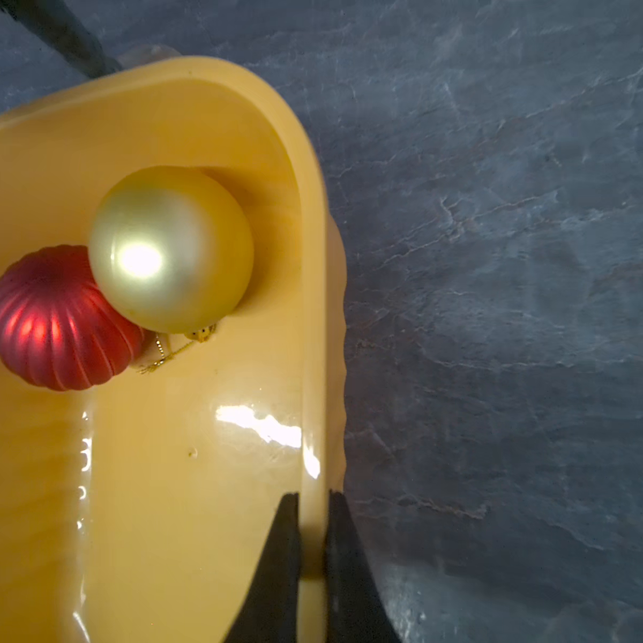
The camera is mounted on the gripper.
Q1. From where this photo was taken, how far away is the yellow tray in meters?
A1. 0.178 m

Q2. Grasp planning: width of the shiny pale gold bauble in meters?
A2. 0.058 m

